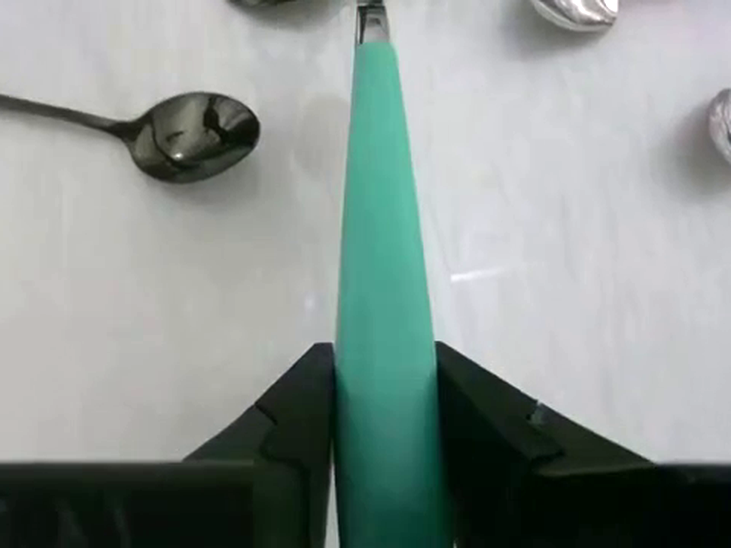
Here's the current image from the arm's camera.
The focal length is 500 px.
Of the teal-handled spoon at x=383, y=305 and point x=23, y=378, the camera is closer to the teal-handled spoon at x=383, y=305.
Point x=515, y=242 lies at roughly 20 cm from the camera.
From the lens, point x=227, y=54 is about 20 cm away.
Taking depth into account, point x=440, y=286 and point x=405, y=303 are 10 cm apart.
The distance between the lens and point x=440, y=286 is 19 cm.
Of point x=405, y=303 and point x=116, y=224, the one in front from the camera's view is point x=405, y=303.
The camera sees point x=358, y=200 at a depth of 11 cm.
